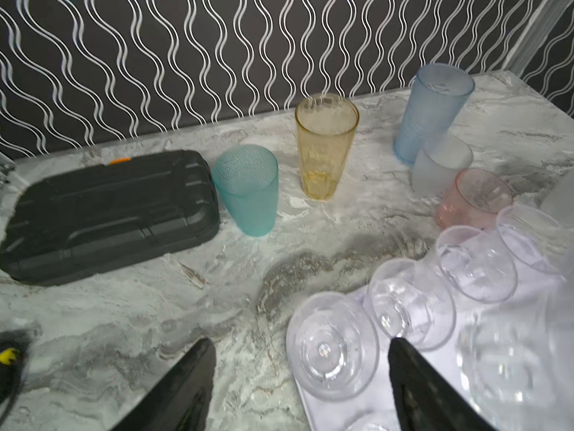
Query: Which way, left or right, should the black case at (97, 219) be dragged across the image to reach the teal tumbler at (245, 171)?
A. right
B. left
Result: A
Query: The frosted white tumbler at (439, 165) stays put; if you carried the teal tumbler at (245, 171) there, would you move it right or left across the image?
A. left
B. right
Result: B
Query: From this view, does the frosted white tumbler at (439, 165) appear narrower than 30 millimetres?
A. Yes
B. No
Result: B
